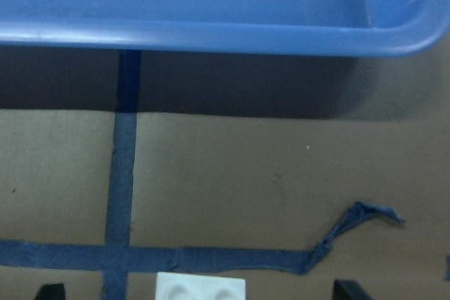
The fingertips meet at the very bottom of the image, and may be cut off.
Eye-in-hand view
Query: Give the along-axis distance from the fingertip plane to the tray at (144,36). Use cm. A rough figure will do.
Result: around 3 centimetres
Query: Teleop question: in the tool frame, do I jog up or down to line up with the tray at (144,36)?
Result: up
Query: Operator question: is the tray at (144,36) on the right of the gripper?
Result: no
